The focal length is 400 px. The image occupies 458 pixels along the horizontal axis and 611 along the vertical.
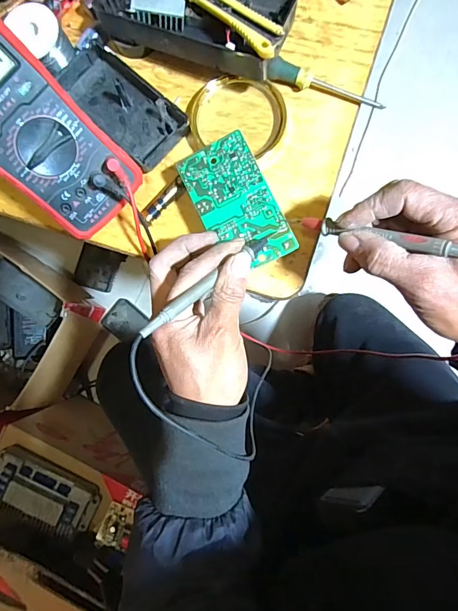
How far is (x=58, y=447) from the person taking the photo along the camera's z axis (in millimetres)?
643

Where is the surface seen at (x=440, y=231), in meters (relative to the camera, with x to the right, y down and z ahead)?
(0.136, -0.048, 0.261)

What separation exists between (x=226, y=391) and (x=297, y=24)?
0.352 meters

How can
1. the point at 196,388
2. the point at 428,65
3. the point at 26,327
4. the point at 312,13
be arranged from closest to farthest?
the point at 196,388
the point at 312,13
the point at 26,327
the point at 428,65

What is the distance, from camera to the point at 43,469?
62.0 centimetres

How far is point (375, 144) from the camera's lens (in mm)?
910

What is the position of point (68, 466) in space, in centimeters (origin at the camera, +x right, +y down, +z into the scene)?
(-25.2, 25.2, 62.6)

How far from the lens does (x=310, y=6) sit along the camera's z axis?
381mm

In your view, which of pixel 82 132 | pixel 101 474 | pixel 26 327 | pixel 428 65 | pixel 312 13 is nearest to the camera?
pixel 82 132

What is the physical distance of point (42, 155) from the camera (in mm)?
317

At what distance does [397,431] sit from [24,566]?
1.828ft

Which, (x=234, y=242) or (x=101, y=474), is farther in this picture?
(x=101, y=474)

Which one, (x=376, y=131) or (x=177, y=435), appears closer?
(x=177, y=435)

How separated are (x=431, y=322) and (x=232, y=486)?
183mm

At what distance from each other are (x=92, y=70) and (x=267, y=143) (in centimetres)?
18.9

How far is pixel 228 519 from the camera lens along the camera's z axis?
0.291 m

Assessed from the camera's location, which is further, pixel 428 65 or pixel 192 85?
pixel 428 65

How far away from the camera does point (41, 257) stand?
0.924 meters

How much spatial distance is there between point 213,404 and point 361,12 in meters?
0.386

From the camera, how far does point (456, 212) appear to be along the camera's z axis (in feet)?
0.836

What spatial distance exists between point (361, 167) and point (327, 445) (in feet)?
2.201

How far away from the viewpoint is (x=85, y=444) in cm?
69.0

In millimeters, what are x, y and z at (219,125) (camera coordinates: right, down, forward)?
(-9, -172, 379)
